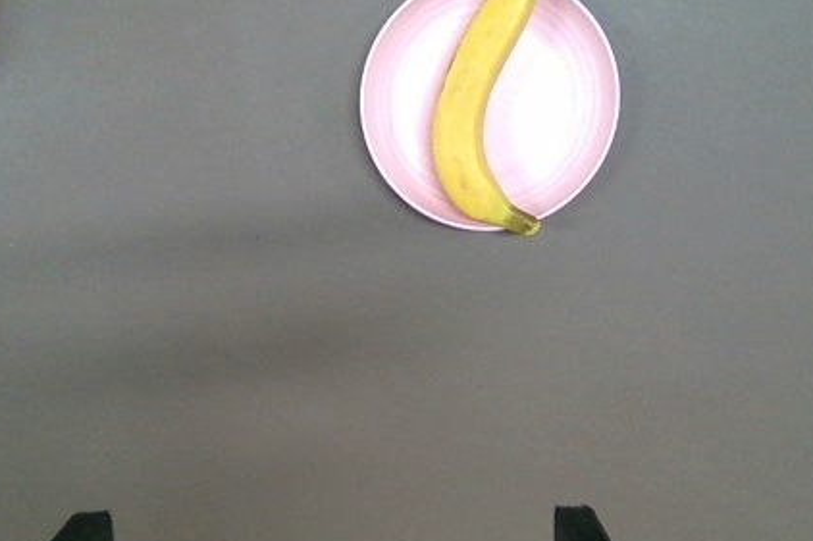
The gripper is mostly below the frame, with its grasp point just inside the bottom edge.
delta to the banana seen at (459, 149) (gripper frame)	7.1 cm to the right, then 8.8 cm up, then 40.9 cm forward
